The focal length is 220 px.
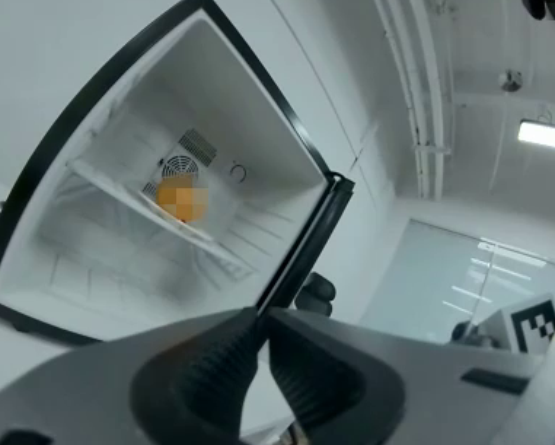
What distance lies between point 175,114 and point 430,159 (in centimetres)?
267.8

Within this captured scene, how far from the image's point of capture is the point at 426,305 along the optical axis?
245.5cm

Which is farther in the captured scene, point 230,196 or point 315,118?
point 315,118

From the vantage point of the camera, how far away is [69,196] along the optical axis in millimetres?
301

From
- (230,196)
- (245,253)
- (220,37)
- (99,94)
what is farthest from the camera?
(230,196)

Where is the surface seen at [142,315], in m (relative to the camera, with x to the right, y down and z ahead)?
(-0.231, 0.166, 0.331)

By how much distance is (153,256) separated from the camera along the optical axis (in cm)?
45.1

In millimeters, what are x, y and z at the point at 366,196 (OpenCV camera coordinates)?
(903, -256, 2144)

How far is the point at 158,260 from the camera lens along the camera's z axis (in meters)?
0.46

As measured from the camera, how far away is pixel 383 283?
2789 millimetres

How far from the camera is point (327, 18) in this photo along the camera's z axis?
3.650ft

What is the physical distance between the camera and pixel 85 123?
15.9 centimetres

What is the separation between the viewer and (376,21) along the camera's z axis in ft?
4.41

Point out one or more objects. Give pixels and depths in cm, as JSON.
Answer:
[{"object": "blurred orange bun", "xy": [179, 202], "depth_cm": 33.9}]

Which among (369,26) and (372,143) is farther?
(372,143)

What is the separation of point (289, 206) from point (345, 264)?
2.07m

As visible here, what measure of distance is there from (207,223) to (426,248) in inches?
122.29

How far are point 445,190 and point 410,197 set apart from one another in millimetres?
529
